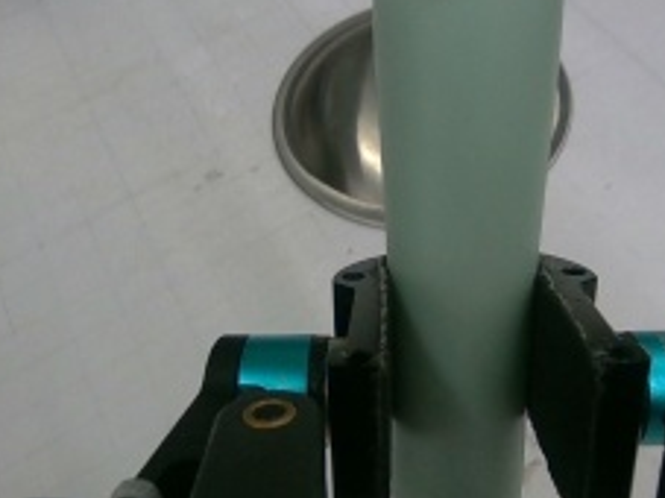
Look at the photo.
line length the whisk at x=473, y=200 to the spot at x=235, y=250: 21.8 cm
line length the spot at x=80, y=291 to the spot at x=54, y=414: 5.7 cm
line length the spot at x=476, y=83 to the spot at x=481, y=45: 0.4 cm
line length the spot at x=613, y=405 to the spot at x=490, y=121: 3.8 cm
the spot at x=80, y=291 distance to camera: 29.9 cm
